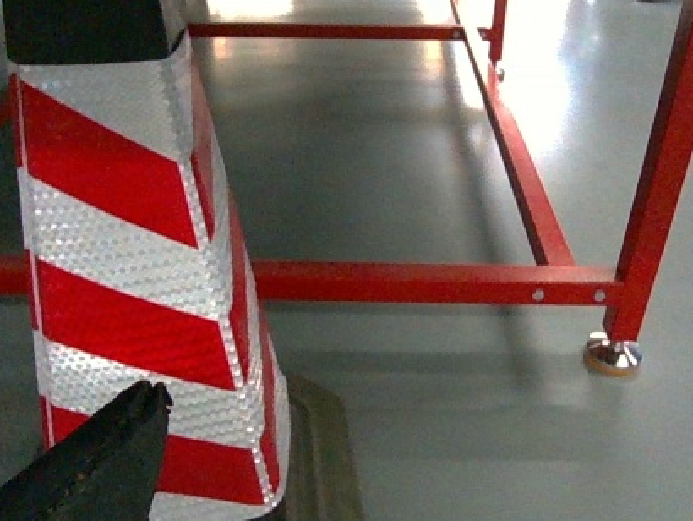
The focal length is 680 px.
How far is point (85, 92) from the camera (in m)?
0.455
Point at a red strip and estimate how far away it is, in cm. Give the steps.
Position in the image: (75, 154)
Endpoints: (88, 203), (123, 137)
Apparent size = √((123 - 88)² + (203 - 137)²) = 75 px
Actual size ≈ 5.5 cm
Distance = focal length × actual size / apparent size = 680 × 5.5 / 75 = 49.9 cm
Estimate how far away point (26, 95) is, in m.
0.451
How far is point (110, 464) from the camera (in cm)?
8.3
